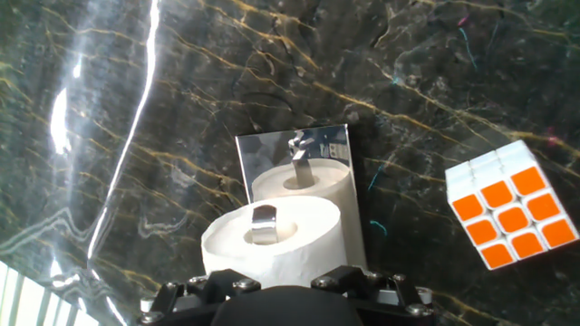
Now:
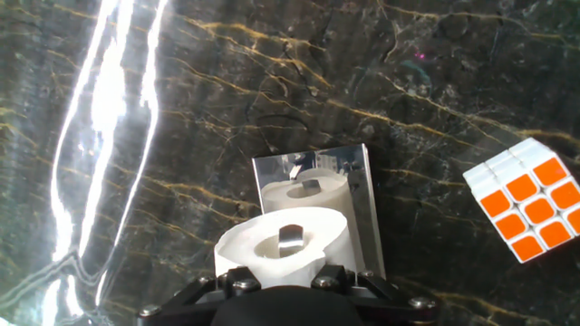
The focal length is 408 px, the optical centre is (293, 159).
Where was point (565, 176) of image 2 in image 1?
[543, 186]
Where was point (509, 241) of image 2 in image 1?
[479, 246]
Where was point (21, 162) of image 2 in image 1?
[17, 117]
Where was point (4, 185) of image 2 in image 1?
[3, 137]
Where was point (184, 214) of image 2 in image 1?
[168, 182]
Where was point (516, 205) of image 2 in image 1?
[489, 211]
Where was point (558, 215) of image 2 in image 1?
[533, 226]
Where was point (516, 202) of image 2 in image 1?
[489, 208]
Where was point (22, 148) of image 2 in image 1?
[18, 103]
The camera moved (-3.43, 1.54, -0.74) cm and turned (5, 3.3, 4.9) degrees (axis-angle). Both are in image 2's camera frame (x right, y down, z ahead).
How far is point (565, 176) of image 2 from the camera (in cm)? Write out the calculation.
In image 1: (543, 186)
Lens distortion: small
With the camera's turn undone = (543, 186) rotated by (-5, -3.3, -4.9) degrees = (516, 201)
Parallax in x = 516 − 565 = -49 px
Pixels from centre = 516 − 293 = 223 px
Depth = (focal length × move right − pixels from centre × move ahead) ÷ parallax = (408 × (-3.43) − 223 × (-0.74)) ÷ (-49) = (-1399.44 − (-165.02)) ÷ (-49) = -1234.42 ÷ (-49) = 25.2 cm
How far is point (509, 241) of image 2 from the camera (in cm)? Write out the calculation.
In image 1: (479, 246)
Lens distortion: small
With the camera's turn undone = (479, 246) rotated by (-5, -3.3, -4.9) degrees = (463, 266)
Parallax in x = 463 − 509 = -46 px
Pixels from centre = 463 − 293 = 170 px
Depth = (focal length × move right − pixels from centre × move ahead) ÷ parallax = (408 × (-3.43) − 170 × (-0.74)) ÷ (-46) = (-1399.44 − (-125.8)) ÷ (-46) = -1273.64 ÷ (-46) = 27.7 cm
